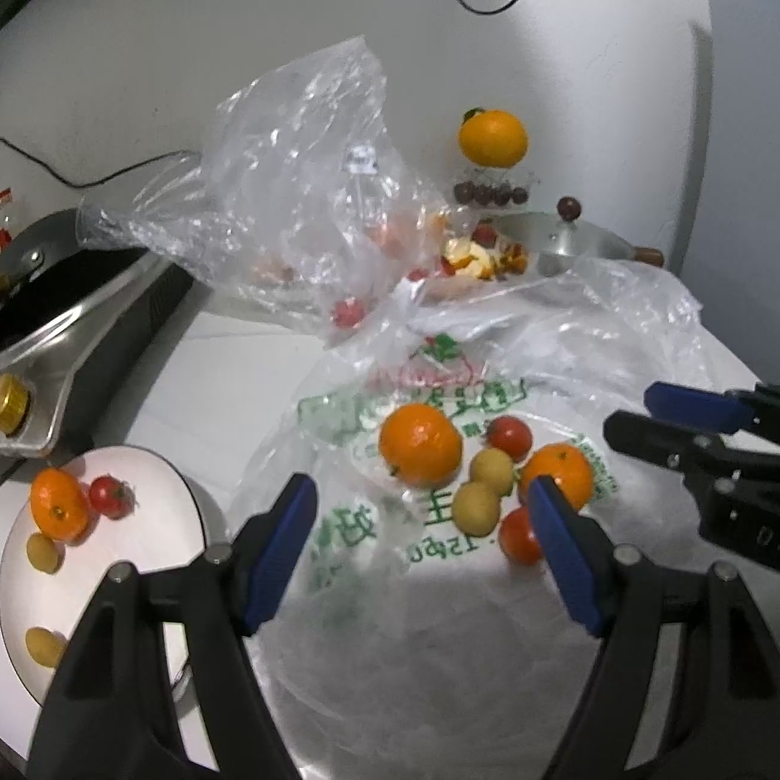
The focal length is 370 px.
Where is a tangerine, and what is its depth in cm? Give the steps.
Pixel: (419, 443)
Opposite edges: (399, 407), (443, 483)
Size in pixels = sqrt((443 - 399)^2 + (483 - 407)^2) = 88 px
True size ≈ 4.6 cm
Distance = focal length * true size / size in pixels = 370 * 4.6 / 88 = 19.3 cm
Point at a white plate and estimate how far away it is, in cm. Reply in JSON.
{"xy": [162, 534], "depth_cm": 15.6}
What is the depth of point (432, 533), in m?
0.178
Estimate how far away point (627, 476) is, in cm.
20.1
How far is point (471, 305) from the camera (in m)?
0.245
